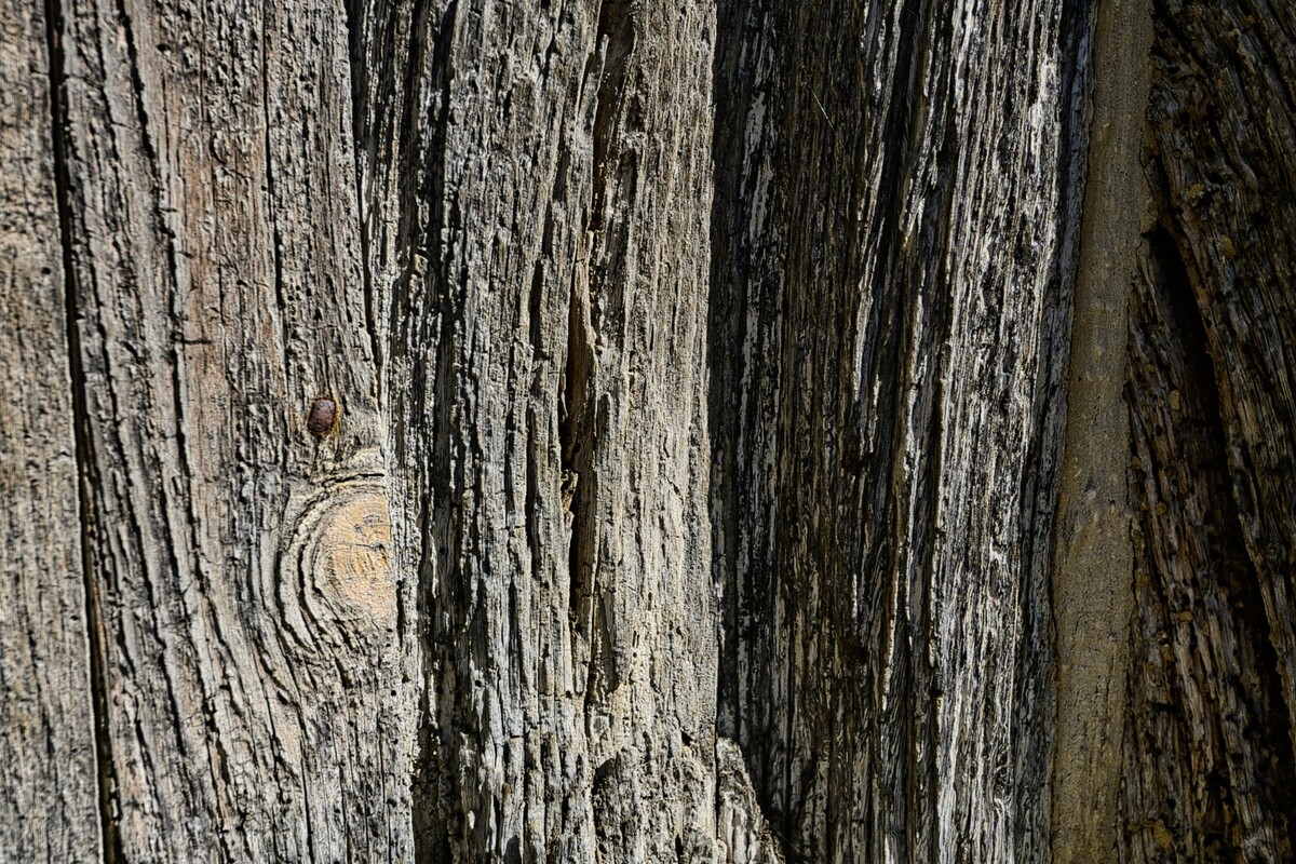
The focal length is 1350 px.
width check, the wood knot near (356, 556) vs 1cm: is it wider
yes
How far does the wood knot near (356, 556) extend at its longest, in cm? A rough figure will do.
4cm
